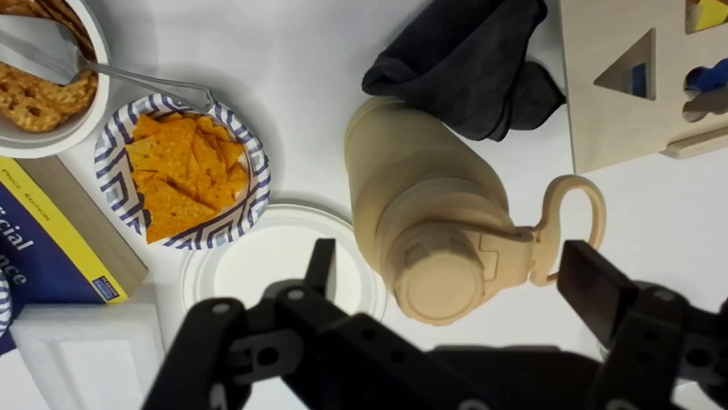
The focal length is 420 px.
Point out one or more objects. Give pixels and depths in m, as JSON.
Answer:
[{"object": "dark cloth", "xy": [455, 68], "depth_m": 0.317}]

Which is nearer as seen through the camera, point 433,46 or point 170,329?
point 433,46

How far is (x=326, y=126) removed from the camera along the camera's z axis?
40.4 centimetres

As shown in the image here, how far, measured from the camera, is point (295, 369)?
0.115m

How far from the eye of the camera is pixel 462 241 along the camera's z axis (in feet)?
0.586

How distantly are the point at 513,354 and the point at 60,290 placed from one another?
0.452 metres

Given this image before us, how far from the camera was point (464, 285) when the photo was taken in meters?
0.174

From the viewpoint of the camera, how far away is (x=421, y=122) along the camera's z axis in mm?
289

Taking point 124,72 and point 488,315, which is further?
point 488,315

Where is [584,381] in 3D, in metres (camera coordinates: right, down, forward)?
(0.045, 0.036, 0.086)

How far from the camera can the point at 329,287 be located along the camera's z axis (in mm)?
135

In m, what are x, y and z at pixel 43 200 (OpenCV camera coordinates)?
(-0.284, -0.005, 0.367)

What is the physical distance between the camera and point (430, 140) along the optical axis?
0.240 m

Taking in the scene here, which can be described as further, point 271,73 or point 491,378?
point 271,73

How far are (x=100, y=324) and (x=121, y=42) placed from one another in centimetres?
25.9

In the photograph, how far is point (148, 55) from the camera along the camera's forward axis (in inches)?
14.54

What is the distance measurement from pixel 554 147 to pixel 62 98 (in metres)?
0.450

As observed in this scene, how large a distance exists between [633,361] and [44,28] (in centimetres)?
41.0
